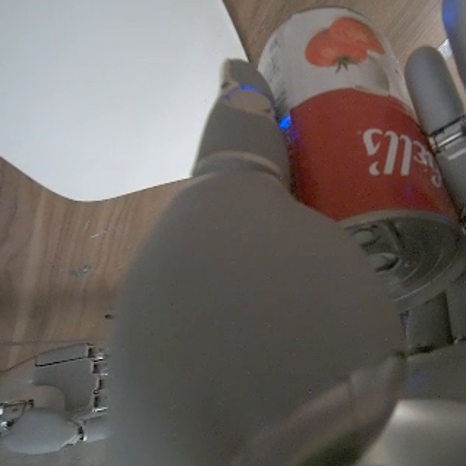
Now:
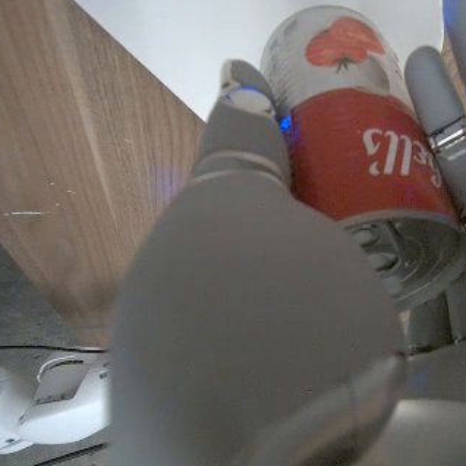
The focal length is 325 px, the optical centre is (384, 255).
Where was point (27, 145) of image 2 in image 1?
out of view
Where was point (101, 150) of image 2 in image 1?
out of view
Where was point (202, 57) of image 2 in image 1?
[16, 114]
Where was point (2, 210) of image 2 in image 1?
out of view
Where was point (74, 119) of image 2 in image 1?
out of view
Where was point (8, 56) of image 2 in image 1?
out of view
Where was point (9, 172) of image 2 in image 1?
out of view
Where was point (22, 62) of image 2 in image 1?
out of view
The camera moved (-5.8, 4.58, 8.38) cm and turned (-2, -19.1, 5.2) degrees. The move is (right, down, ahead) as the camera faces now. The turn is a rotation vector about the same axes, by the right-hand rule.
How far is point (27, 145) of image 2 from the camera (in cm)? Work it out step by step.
Same point in image 1: out of view, so can't triangulate
Depth by eye ≈ 27.4 cm
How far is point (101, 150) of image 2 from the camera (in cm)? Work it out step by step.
Same point in image 1: out of view, so can't triangulate
Depth by eye ≈ 29.3 cm
